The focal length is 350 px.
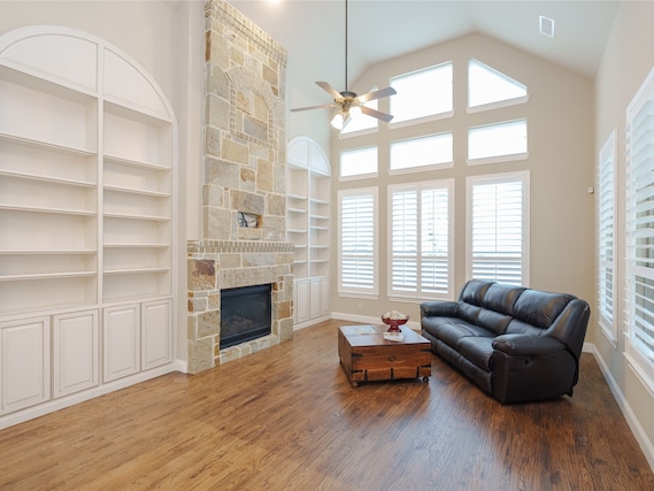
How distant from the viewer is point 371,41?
5822 millimetres

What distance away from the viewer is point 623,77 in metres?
3.06

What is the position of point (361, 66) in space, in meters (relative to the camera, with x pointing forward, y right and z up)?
(6.41, 0.64, 3.30)

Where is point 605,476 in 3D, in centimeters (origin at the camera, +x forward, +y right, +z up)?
(213, 173, -144)

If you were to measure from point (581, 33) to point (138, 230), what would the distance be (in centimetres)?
541

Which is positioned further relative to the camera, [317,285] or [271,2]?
[317,285]

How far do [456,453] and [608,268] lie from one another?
268 cm

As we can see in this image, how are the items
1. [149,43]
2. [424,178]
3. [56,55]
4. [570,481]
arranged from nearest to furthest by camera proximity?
1. [570,481]
2. [56,55]
3. [149,43]
4. [424,178]

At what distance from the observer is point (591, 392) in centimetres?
336

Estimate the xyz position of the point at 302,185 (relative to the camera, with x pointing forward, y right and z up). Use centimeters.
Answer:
(628, -43, 107)

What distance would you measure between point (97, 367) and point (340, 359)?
99.1 inches

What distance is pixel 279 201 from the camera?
5250mm

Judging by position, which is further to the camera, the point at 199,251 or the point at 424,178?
the point at 424,178

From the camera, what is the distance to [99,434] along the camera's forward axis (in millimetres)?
2739

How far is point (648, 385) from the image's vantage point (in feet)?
7.28

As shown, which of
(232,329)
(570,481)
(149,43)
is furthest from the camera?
(232,329)

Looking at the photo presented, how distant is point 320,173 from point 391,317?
3534mm

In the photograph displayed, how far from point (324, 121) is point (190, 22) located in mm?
2988

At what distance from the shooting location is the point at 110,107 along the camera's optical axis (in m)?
3.58

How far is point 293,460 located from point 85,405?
7.08ft

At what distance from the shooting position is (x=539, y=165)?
4935mm

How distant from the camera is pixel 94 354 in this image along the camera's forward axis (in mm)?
3394

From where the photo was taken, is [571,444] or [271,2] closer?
[571,444]
